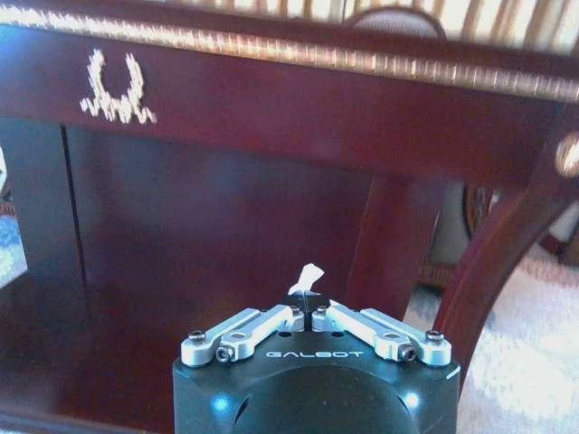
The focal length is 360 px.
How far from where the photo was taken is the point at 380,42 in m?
0.329

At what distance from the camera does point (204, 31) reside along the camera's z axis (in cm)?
34.2

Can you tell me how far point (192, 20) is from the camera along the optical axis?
342mm

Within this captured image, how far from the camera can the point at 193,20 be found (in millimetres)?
342

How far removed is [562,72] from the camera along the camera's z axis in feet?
1.057
